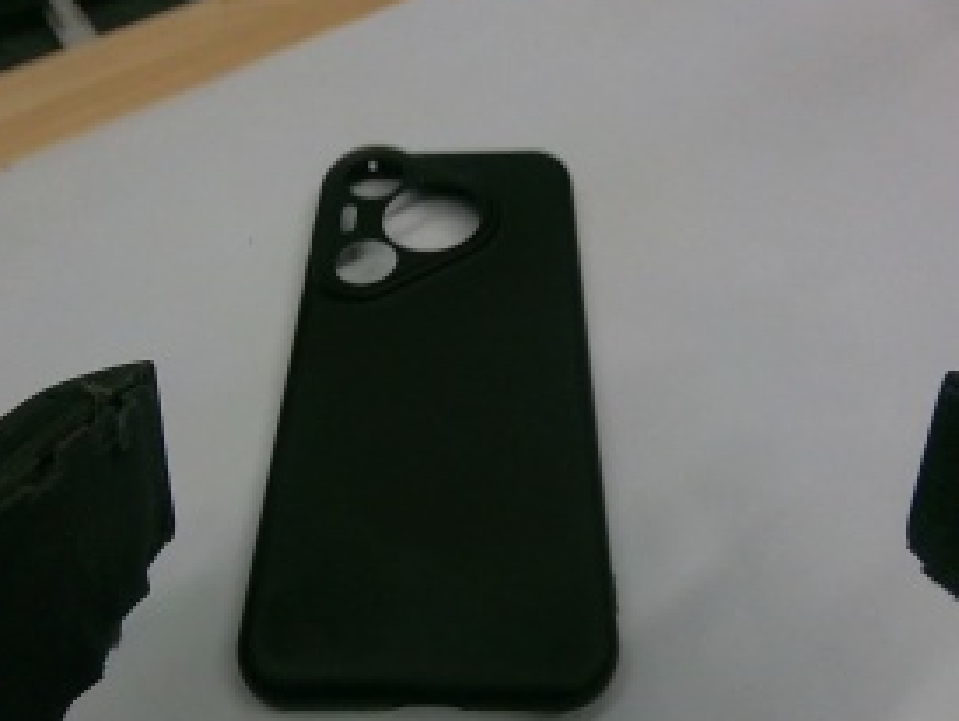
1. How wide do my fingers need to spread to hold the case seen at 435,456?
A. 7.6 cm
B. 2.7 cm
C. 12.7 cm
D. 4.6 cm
A
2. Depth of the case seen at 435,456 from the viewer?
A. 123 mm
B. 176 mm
B
